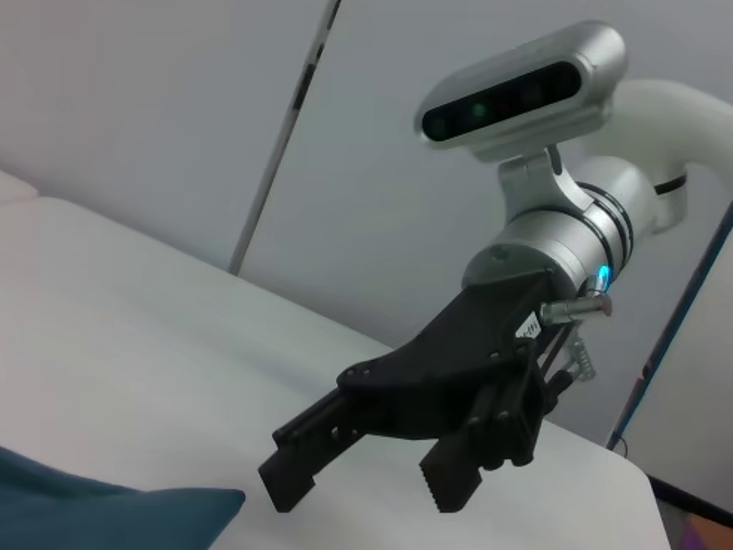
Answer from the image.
the surface at (192, 124) depth (from camera) (millimeters): 811
d(the surface at (40, 330), the dark slanting joint seen at (296, 92)) (millimeters): 334
the dark slanting joint seen at (296, 92) depth (from camera) (millimeters): 792
deeper object, the surface at (732, 78) vs the surface at (158, 449): surface at (732, 78)
